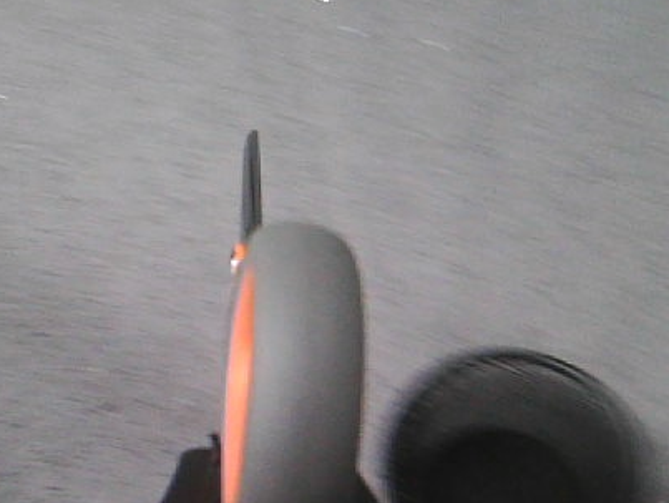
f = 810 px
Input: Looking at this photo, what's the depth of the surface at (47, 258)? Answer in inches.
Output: Looks like 18.5 in.
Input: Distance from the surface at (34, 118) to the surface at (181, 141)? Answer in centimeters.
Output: Around 10.8 cm, point to point.
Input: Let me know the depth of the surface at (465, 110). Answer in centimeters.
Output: Maybe 47.8 cm.
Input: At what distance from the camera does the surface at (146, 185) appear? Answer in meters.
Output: 0.485 m or so.
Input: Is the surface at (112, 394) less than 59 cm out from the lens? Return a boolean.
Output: True
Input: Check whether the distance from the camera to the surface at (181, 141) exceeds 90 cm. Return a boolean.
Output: False
